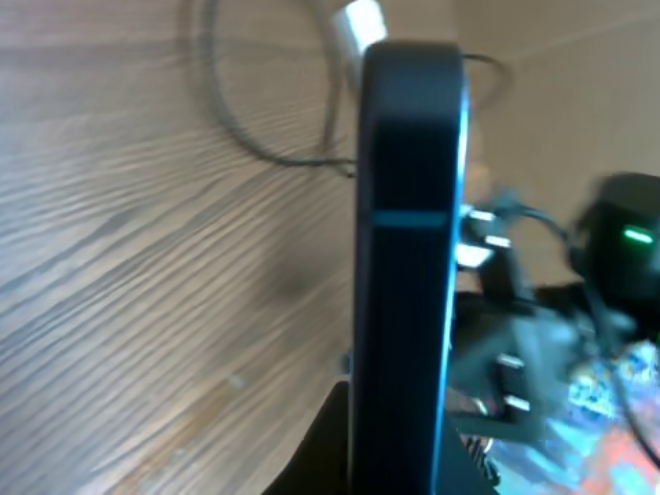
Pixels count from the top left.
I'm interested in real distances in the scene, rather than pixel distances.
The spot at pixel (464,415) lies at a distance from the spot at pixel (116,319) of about 19.9 cm.
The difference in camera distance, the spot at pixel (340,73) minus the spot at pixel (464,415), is 26.2 cm.
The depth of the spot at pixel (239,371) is 33.2 cm.
